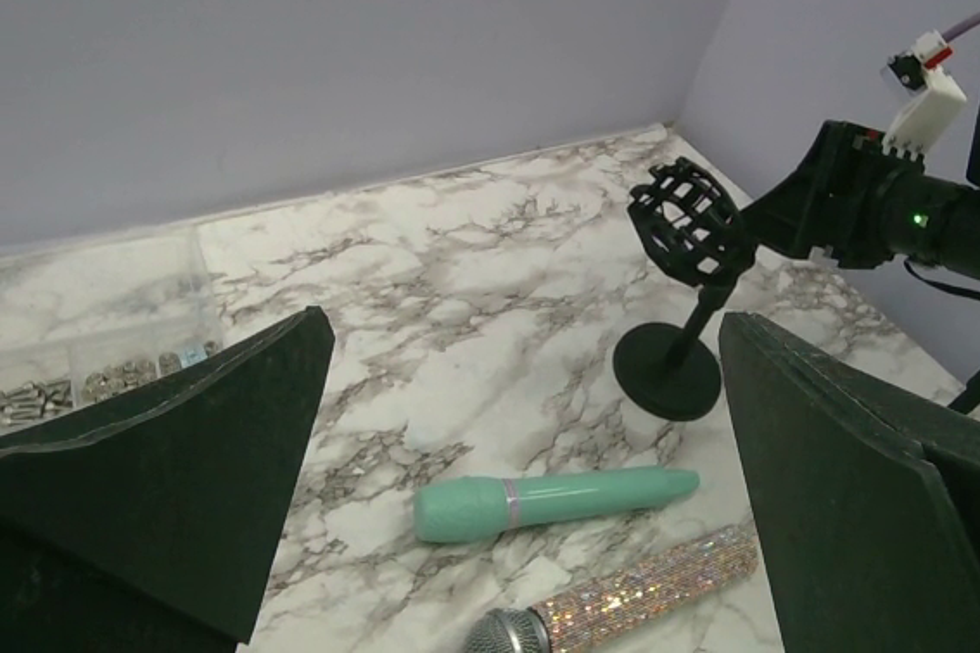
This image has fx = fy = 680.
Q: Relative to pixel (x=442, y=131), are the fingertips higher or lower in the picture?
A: lower
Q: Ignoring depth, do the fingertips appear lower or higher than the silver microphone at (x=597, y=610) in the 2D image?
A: higher
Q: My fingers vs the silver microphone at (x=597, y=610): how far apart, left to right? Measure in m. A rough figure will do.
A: 0.03 right
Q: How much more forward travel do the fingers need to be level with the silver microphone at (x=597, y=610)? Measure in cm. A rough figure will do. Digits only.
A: 2
